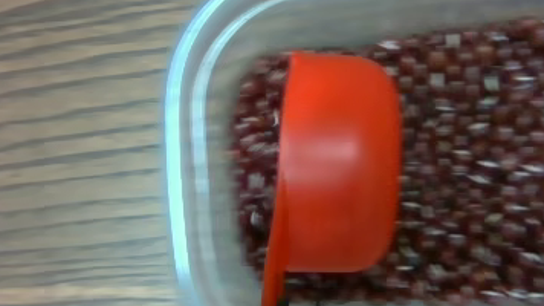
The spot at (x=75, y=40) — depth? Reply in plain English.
I'd estimate 20.5 centimeters.
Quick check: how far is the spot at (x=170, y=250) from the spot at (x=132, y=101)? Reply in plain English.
~6.2 centimeters
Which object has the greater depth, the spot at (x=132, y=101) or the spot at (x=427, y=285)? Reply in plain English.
It's the spot at (x=132, y=101).
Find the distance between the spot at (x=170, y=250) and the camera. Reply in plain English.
I'd estimate 19.7 centimeters.
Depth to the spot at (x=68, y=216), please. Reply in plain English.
20.1 centimeters, roughly.
